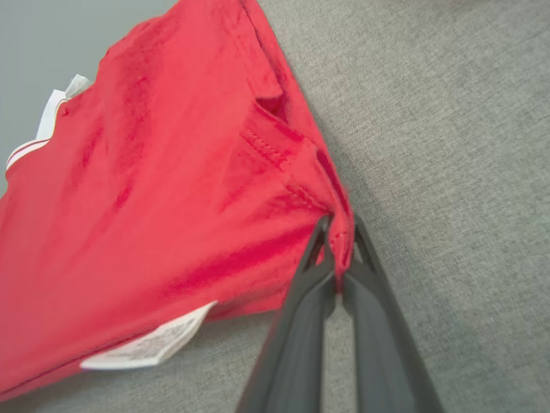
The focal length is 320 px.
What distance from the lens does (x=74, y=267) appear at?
0.239 meters

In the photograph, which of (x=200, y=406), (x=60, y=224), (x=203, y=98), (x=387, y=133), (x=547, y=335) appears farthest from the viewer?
(x=60, y=224)

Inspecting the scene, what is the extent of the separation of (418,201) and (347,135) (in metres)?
0.049

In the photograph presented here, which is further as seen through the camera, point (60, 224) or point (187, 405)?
point (60, 224)

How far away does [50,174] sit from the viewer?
331 millimetres

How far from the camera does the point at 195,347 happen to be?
167 mm

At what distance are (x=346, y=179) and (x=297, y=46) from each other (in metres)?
0.099

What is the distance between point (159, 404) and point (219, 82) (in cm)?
18.8

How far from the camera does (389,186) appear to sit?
12.8cm

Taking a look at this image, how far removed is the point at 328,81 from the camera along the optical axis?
0.165 meters

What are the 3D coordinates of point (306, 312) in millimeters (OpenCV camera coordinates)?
(7, 23, 70)

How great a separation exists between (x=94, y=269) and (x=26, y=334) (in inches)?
2.99

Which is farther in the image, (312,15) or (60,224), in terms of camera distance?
(60,224)

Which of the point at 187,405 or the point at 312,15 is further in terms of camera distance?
the point at 312,15

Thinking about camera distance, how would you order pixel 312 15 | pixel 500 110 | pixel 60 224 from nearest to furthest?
pixel 500 110
pixel 312 15
pixel 60 224

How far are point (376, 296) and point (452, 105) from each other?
0.095 meters

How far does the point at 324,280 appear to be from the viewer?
0.078m

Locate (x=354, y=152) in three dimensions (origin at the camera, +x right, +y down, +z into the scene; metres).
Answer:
(0.037, -0.025, 0.142)

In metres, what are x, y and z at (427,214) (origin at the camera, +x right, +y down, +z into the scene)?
(0.059, 0.003, 0.115)

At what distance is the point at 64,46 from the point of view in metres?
0.689

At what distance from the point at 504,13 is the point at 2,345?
0.372 metres

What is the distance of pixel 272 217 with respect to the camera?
15.2cm

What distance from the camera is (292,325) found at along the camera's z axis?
0.068 metres
